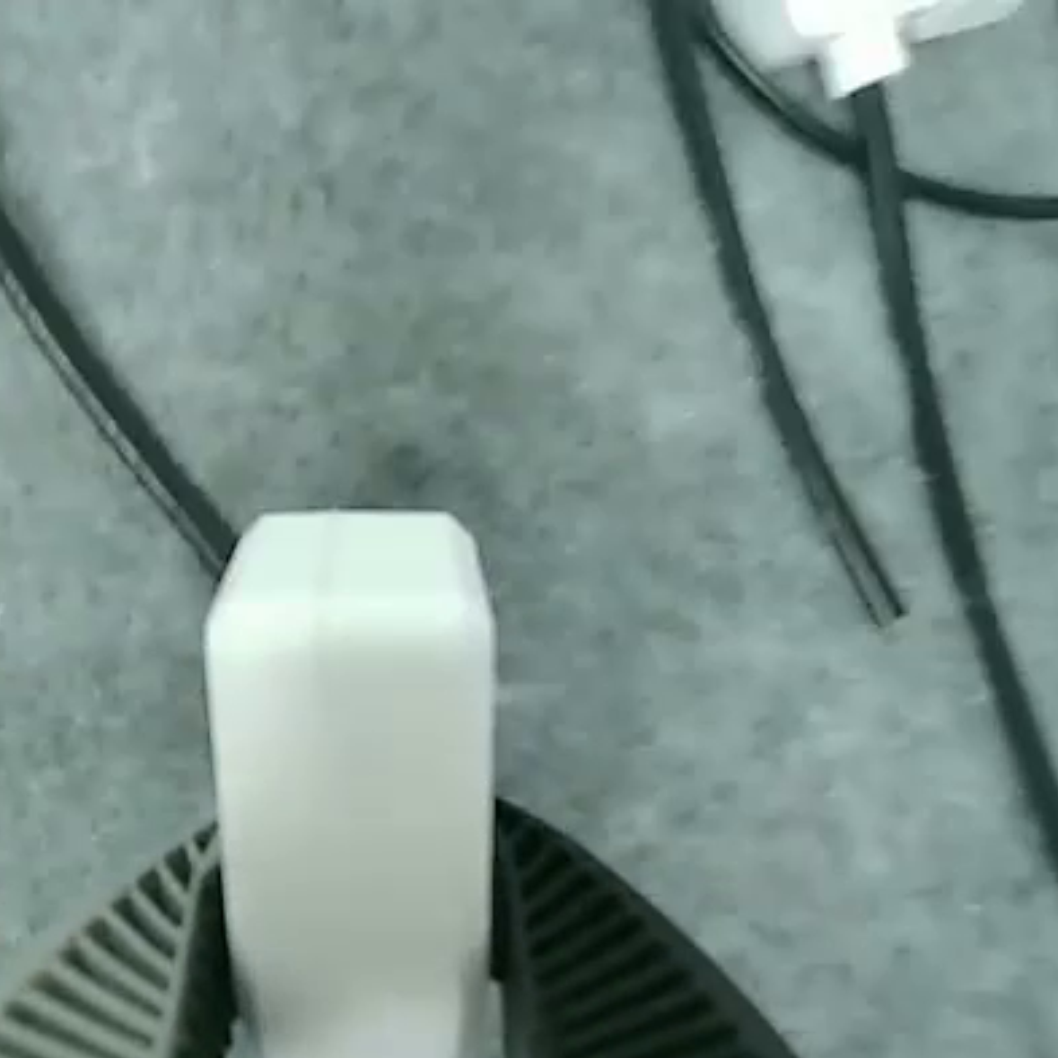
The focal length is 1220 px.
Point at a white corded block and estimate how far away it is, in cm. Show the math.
Location: (391, 846)
Endpoints: (219, 829), (491, 829)
Apparent size = 491 - 219 = 272 px
True size ≈ 2.3 cm
Depth = focal length × true size / apparent size = 1220 × 2.3 / 272 = 10.3 cm
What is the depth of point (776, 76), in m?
0.14
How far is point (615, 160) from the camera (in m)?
0.14
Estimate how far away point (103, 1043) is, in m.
0.09
